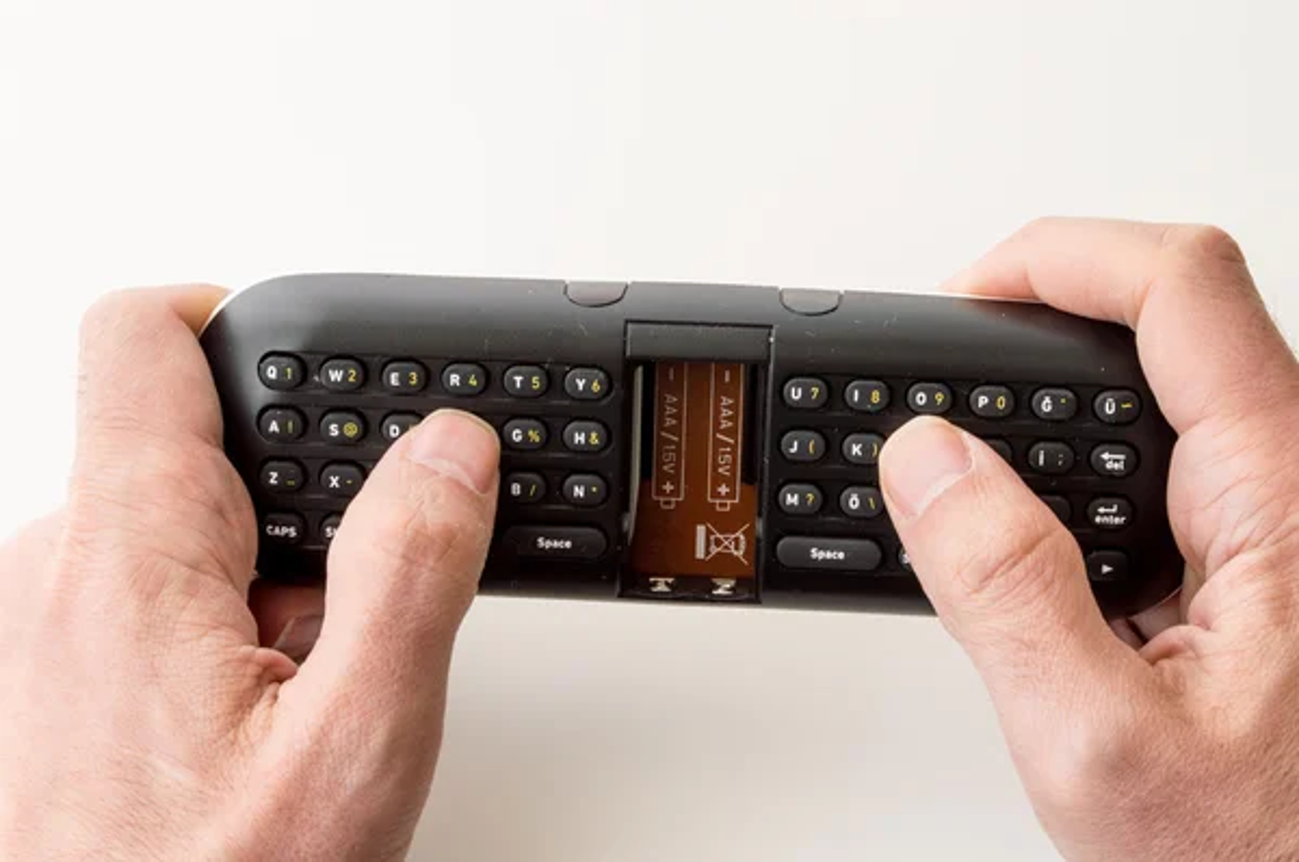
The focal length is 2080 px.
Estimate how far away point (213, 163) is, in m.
0.476
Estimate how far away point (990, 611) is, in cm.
35.9
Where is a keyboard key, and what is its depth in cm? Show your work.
Position in the image: (828, 553)
Endpoints: (776, 551), (882, 557)
Apparent span = sqrt((882 - 776)^2 + (557 - 551)^2) = 106 px
Physical span ≈ 2.1 cm
Distance from the camera = focal length * physical span / apparent span = 2080 * 2.1 / 106 = 41.2 cm
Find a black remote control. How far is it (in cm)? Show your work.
Position in the image: (687, 423)
Endpoints: (219, 388), (1163, 458)
Apparent span = sqrt((1163 - 219)^2 + (458 - 388)^2) = 947 px
Physical span ≈ 18.4 cm
Distance from the camera = focal length * physical span / apparent span = 2080 * 18.4 / 947 = 40.4 cm
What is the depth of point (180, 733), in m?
0.369
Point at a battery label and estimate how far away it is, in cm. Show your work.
Position in the image: (698, 477)
Endpoints: (693, 575), (700, 362)
Apparent span = sqrt((700 - 693)^2 + (575 - 362)^2) = 213 px
Physical span ≈ 4.2 cm
Distance from the camera = focal length * physical span / apparent span = 2080 * 4.2 / 213 = 41.0 cm
